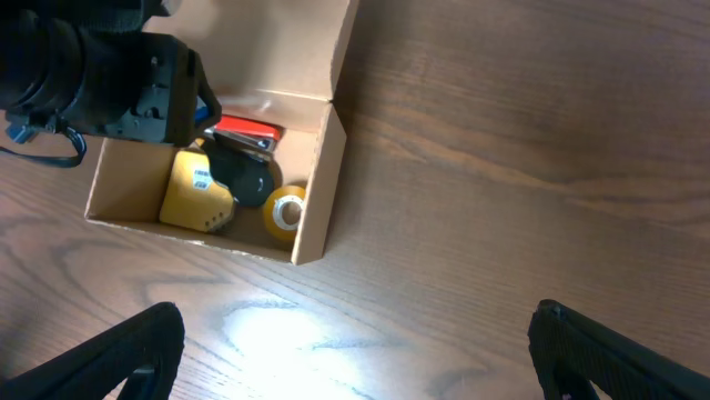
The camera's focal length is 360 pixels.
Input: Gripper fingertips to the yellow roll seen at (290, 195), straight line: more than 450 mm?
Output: No
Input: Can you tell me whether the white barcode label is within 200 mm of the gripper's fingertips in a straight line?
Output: No
